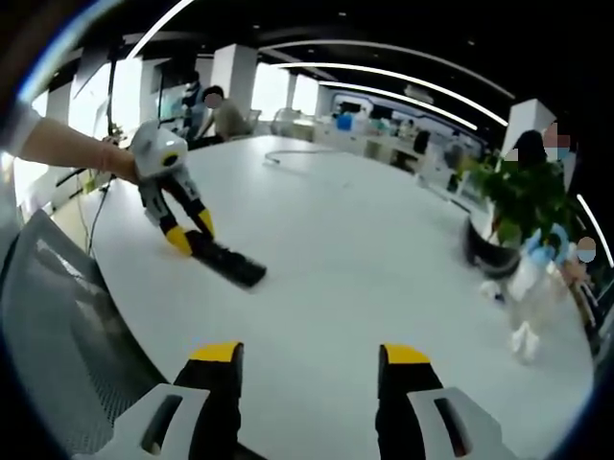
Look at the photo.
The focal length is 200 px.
The point at (x=343, y=169) has a depth from the camera of 72 cm.
The camera sees the point at (x=419, y=97) at a depth of 366 cm.
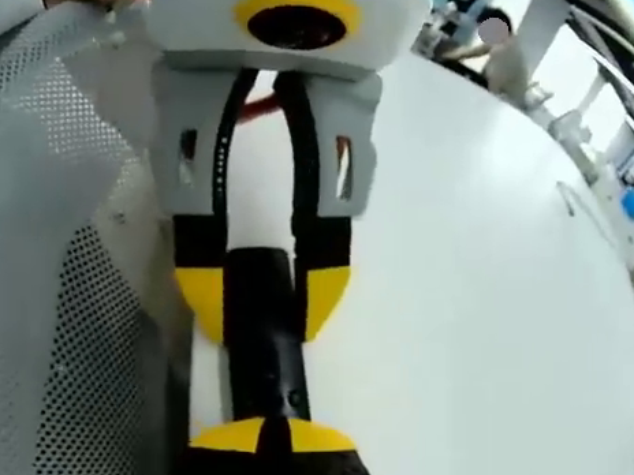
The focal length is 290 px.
The point at (x=194, y=295) has a depth from the camera of 10 cm.
The camera sees the point at (x=328, y=201) at a depth of 11 cm.
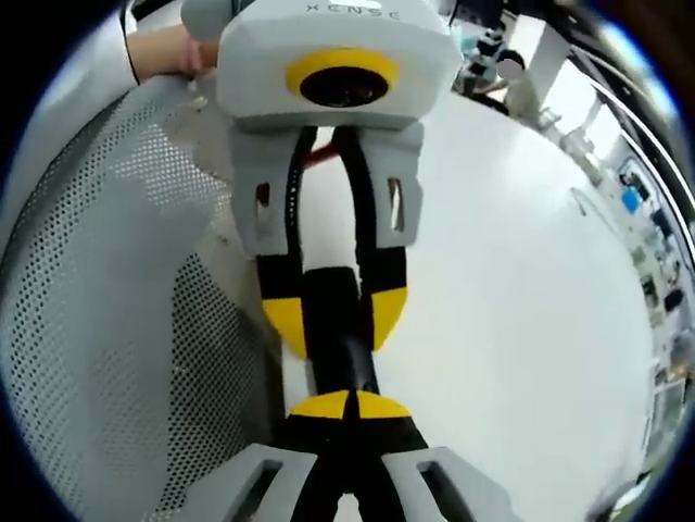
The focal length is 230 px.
The point at (x=498, y=420) has a depth from the camera of 13 cm.
The camera sees the point at (x=312, y=208) at a depth of 19 cm.
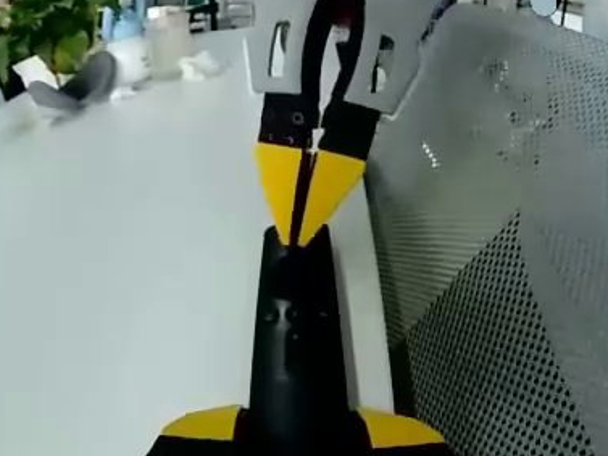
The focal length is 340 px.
The point at (x=121, y=418) has a depth from the camera of 12 cm.
The camera sees the point at (x=508, y=373) at a depth of 14 cm.
